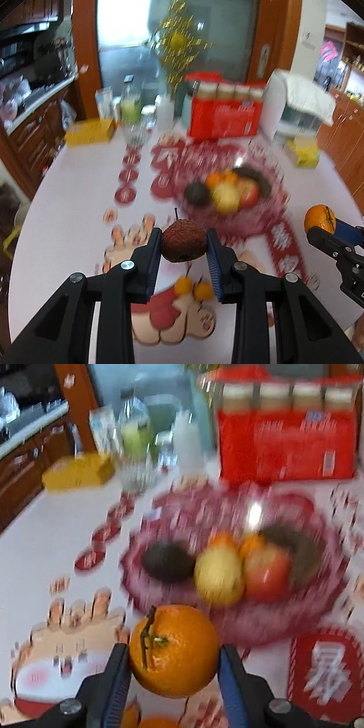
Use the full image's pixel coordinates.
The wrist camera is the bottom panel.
the mandarin at (174, 651) width across:
35 mm
